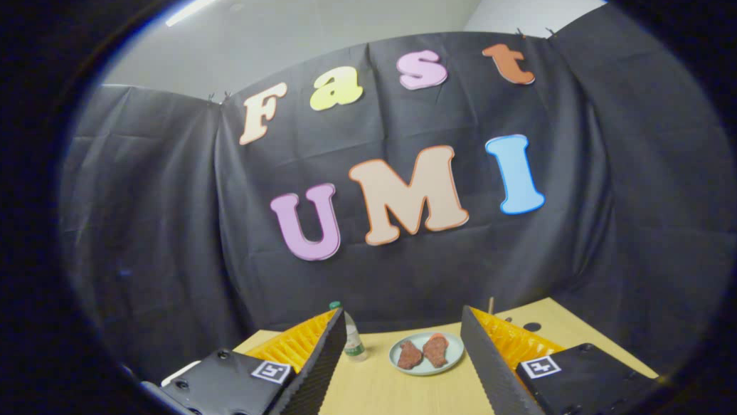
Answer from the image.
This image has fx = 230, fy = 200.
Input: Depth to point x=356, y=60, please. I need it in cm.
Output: About 79.8 cm
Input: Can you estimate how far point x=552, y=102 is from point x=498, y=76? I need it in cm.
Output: About 23.2 cm
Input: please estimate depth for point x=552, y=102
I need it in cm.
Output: About 57.5 cm
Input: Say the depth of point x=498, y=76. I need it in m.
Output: About 0.634 m
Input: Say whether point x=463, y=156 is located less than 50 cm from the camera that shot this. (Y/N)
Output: N
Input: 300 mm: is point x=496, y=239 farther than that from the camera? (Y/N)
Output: Y
